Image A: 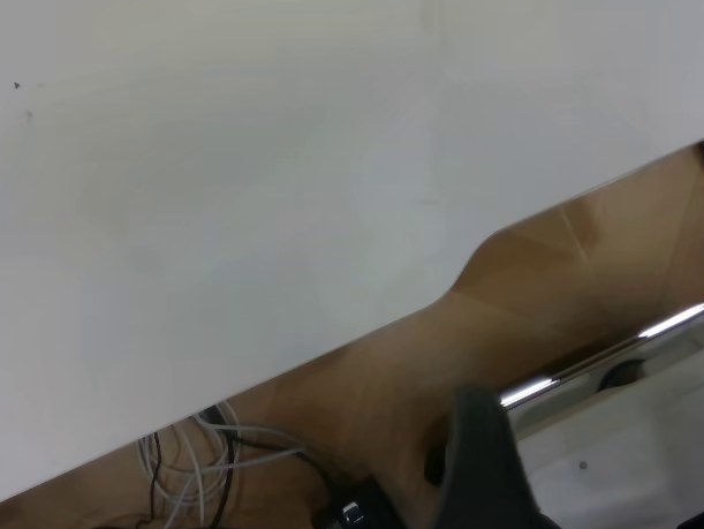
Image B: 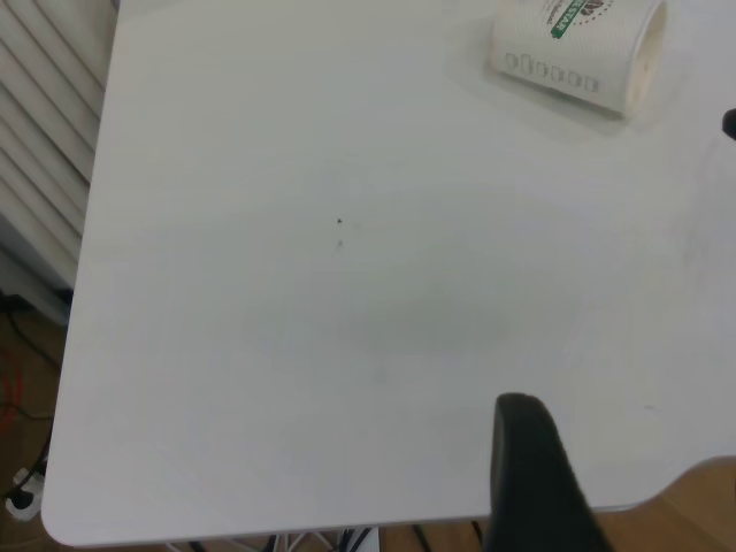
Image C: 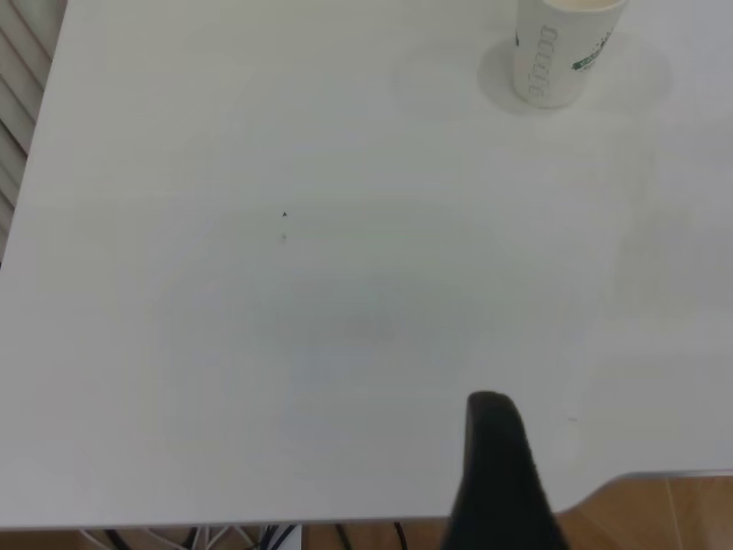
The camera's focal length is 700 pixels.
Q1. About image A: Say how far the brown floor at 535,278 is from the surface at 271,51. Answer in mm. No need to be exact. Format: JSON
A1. {"estimate_mm": 748}

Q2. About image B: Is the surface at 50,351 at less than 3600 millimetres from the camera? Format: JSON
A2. {"estimate": true}

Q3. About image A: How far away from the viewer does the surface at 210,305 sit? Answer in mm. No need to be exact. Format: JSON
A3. {"estimate_mm": 439}

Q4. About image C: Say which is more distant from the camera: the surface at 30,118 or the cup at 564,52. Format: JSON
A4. {"estimate": "surface at 30,118"}

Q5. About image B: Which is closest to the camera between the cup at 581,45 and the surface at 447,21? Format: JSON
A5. {"estimate": "cup at 581,45"}

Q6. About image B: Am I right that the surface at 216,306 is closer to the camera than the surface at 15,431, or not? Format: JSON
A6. {"estimate": true}

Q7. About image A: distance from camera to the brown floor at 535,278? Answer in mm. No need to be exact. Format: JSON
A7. {"estimate_mm": 1105}

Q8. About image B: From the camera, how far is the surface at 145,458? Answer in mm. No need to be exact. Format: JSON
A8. {"estimate_mm": 494}

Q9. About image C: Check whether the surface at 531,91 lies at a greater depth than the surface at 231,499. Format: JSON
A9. {"estimate": true}

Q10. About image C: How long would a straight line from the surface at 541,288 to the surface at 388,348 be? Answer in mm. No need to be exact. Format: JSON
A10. {"estimate_mm": 122}

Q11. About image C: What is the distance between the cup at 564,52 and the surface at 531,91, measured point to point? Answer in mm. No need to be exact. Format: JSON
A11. {"estimate_mm": 60}

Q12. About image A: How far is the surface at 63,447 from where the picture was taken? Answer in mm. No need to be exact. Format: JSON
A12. {"estimate_mm": 428}

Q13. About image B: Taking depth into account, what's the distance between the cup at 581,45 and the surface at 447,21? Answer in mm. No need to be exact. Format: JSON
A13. {"estimate_mm": 154}

